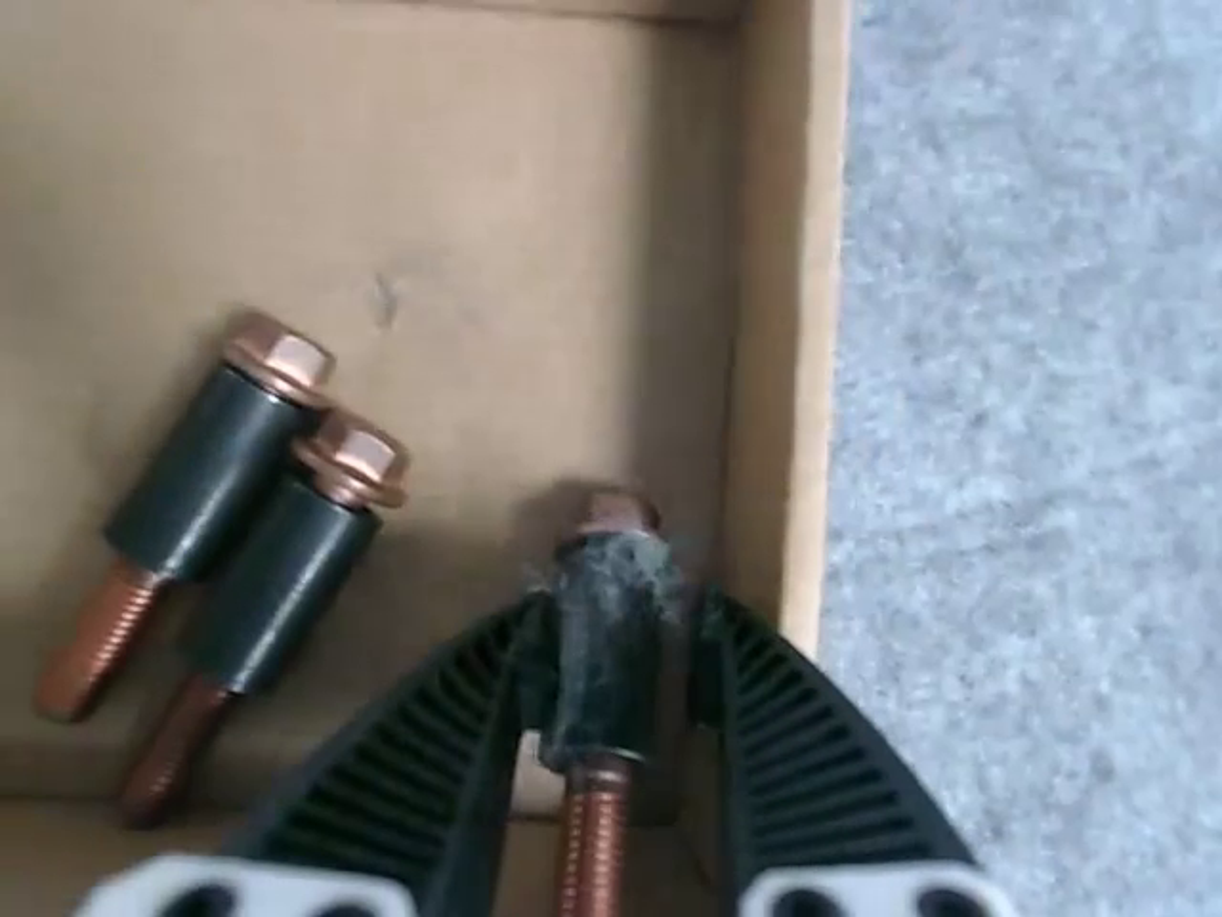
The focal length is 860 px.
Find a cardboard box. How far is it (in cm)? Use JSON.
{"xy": [548, 218], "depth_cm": 16.1}
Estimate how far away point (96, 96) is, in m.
0.157
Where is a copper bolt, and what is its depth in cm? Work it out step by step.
Position in the image: (155, 784)
Edges: (131, 826), (211, 683)
Apparent size = sqrt((211 - 131)**2 + (826 - 683)**2) = 164 px
Physical size ~ 2.7 cm
Distance from the camera = focal length * physical size / apparent size = 860 * 2.7 / 164 = 14.2 cm
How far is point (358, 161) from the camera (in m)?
0.159
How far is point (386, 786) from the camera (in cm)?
8.7
